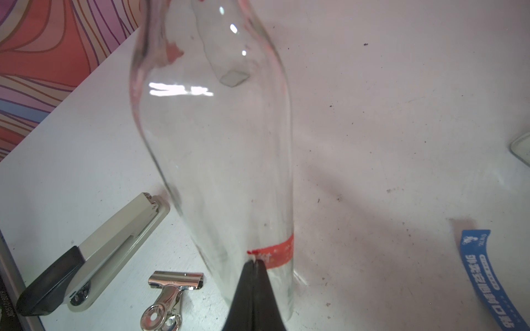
In the pointing direction, the distance still to close between the jaws and the blue label strip is 0.055m.
The blue label strip lies to the gripper's right.
